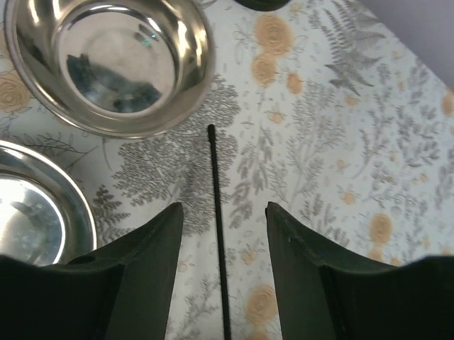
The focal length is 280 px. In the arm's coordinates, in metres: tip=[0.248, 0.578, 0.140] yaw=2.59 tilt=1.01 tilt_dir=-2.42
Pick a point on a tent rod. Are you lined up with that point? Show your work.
Tent rod: at (218, 212)
Spot straight below the gripper: (175, 203)
Error right in the picture ~ 0.041 m
Error up in the picture ~ -0.009 m
Picture right, in the arm's axes = (cos(yaw), sin(yaw)) = (cos(2.59), sin(2.59)) = (-0.852, 0.524)
Picture up, in the arm's axes = (-sin(yaw), cos(yaw)) = (-0.524, -0.852)
Move = error right * picture right + error up * picture up = 0.041 * (-0.852, 0.524) + (-0.009) * (-0.524, -0.852) = (-0.030, 0.029) m
New position = tip + move = (0.248, 0.578) + (-0.030, 0.029) = (0.218, 0.607) m
Distance to move = sqrt((-0.030)**2 + 0.029**2) = 0.042 m
Lined up (within 0.02 m)? 0.042 >= 0.02, so no
